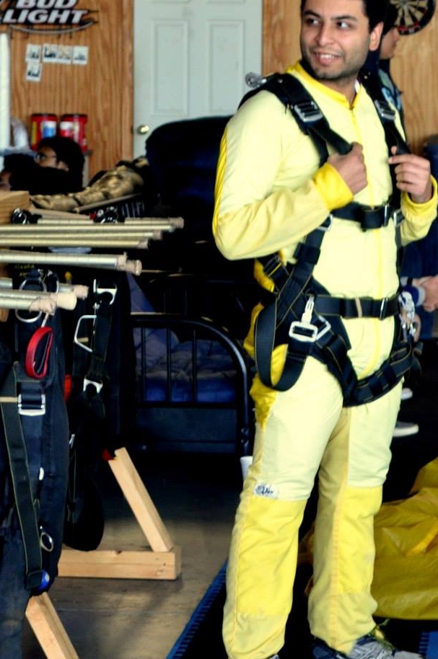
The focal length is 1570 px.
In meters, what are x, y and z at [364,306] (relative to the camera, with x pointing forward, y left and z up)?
(3.83, -0.35, 0.05)

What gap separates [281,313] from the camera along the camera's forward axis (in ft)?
12.3

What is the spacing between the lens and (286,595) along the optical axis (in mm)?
3808

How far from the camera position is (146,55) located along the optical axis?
12.4 m

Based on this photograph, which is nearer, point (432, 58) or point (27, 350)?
point (27, 350)

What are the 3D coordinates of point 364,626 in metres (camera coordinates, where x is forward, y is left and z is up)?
(4.13, -0.39, -0.79)

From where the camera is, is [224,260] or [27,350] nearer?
[27,350]

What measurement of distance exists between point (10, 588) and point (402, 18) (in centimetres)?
967

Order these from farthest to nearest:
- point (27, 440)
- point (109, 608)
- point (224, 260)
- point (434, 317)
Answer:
point (434, 317) > point (224, 260) > point (109, 608) > point (27, 440)

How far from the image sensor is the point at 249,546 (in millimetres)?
3774

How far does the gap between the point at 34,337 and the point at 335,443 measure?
1042 mm

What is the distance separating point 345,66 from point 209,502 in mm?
2588

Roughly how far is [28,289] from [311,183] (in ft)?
2.46

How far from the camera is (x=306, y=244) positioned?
3768 millimetres

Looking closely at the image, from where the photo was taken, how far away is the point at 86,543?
420cm

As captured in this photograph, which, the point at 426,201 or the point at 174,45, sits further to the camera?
the point at 174,45

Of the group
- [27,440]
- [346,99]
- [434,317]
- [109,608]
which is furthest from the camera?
[434,317]

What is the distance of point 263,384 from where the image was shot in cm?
381

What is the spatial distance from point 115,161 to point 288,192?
899 centimetres

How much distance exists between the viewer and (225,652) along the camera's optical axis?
427 centimetres

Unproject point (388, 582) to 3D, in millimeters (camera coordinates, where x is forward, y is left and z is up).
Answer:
(4692, -510, -759)

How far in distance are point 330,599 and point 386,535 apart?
2.66 feet

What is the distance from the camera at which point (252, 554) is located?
3.78m
